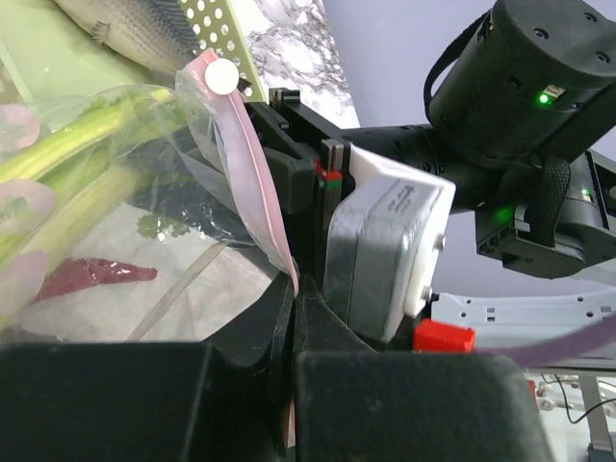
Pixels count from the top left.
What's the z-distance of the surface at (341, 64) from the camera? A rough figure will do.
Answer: 69 centimetres.
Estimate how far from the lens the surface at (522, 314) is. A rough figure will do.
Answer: 40 centimetres.
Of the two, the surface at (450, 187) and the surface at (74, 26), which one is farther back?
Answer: The surface at (74, 26).
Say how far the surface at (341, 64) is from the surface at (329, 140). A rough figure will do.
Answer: 61 centimetres.
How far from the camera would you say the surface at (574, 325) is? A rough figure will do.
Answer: 37 centimetres.
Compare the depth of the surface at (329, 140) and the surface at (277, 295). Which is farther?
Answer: The surface at (329, 140).
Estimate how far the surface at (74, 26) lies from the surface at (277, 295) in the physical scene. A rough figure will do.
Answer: 33 centimetres.
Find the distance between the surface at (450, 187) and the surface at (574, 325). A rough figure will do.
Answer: 33 centimetres.
